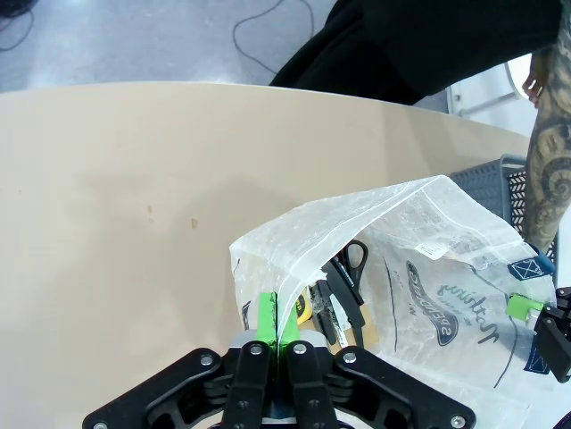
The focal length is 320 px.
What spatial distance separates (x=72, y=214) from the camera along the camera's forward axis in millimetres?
353

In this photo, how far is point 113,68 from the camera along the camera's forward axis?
1.176m

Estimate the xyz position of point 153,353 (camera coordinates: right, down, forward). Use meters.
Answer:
(-0.162, 0.171, 0.377)

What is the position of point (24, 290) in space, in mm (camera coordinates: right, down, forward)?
(-333, 91, 325)

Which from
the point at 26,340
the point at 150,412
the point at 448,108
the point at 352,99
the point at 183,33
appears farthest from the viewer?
the point at 448,108

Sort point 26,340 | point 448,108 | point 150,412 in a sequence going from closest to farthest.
point 150,412 < point 26,340 < point 448,108

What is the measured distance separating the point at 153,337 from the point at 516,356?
413 mm

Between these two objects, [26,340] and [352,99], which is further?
[352,99]

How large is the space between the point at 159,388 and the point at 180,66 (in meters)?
1.440

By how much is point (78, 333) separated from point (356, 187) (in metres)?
0.447

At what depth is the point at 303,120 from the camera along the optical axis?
458 mm

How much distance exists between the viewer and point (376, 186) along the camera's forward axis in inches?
19.47

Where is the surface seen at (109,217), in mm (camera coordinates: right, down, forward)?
(-212, -5, 369)

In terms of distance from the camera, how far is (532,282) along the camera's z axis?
0.193m

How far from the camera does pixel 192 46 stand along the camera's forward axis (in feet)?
4.202

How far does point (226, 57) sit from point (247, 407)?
149.6cm

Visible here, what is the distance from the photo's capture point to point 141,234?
0.381m

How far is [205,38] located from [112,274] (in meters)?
1.305

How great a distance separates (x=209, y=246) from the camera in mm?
408

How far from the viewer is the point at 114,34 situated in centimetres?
117.6

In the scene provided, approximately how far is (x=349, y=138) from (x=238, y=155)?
0.581ft

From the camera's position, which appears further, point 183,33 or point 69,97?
point 183,33

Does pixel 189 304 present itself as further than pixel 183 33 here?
No
